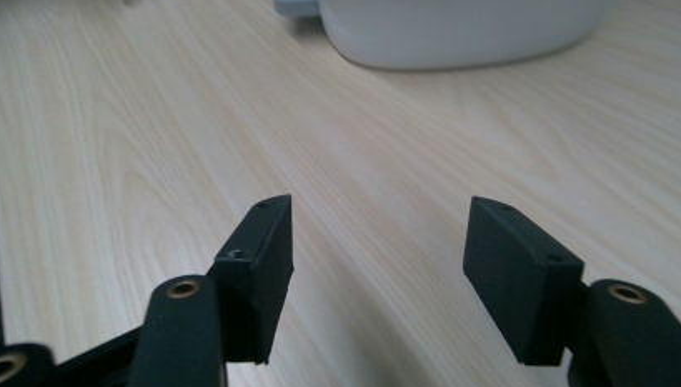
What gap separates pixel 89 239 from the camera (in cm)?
17.6

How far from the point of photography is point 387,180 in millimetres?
177

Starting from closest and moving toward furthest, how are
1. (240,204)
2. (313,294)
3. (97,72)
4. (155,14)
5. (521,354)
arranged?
(521,354) < (313,294) < (240,204) < (97,72) < (155,14)

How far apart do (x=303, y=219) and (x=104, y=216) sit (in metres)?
0.104

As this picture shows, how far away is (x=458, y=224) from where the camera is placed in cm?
15.9

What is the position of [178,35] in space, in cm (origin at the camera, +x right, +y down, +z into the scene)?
(-12.4, -12.1, 27.8)

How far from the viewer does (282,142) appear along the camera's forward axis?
199 mm

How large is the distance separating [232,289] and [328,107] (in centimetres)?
15.8

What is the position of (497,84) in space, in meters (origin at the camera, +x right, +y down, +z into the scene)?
(0.091, -0.063, 0.208)

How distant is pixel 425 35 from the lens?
0.650ft

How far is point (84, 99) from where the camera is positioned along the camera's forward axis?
0.799ft

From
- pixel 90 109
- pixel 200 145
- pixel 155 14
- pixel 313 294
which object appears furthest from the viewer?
pixel 155 14

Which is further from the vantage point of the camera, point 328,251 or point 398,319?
point 328,251

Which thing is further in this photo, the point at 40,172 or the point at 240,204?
the point at 40,172

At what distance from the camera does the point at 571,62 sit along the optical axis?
0.213m

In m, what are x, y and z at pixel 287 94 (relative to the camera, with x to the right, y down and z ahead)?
(-0.033, -0.061, 0.223)

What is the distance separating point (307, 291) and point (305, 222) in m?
0.033

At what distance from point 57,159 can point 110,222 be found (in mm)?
69

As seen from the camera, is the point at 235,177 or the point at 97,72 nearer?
the point at 235,177

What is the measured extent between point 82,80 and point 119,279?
0.568 feet

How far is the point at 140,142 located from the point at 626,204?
0.251 metres

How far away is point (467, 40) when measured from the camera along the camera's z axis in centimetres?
19.9

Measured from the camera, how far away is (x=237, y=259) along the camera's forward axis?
0.069m
